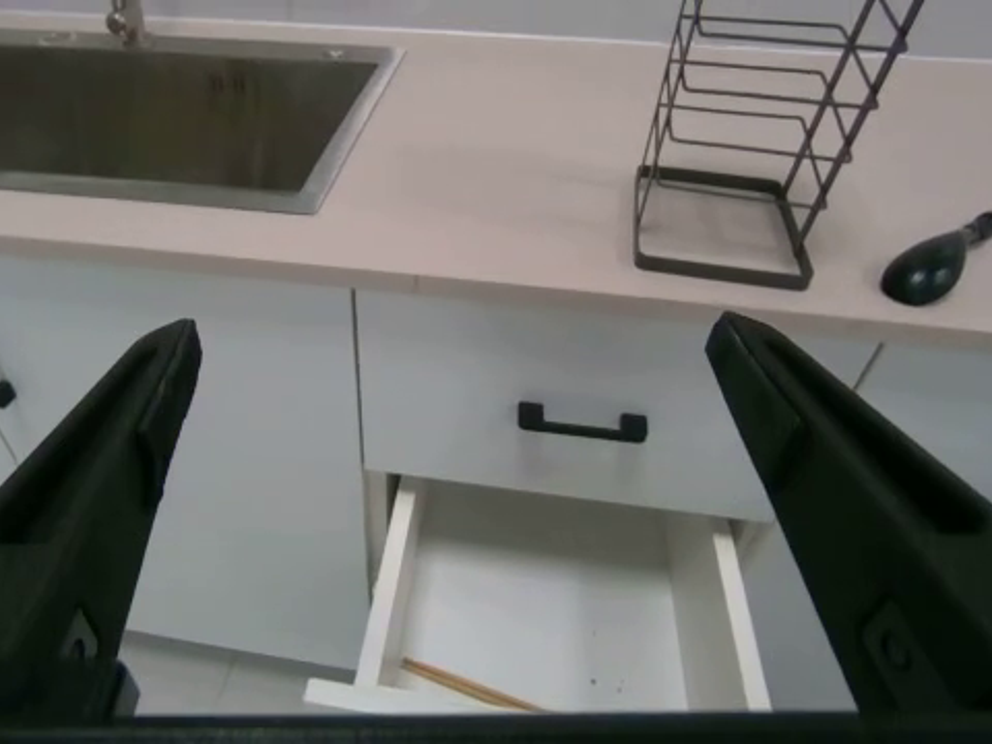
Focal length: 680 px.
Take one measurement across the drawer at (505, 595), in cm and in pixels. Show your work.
Actual size ≈ 32.4 cm
Edge pixels: (375, 595), (745, 595)
Size in pixels = 745 - 375 = 370 px
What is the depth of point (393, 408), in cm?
57.5
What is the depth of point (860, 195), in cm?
56.6
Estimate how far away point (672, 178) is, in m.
0.576
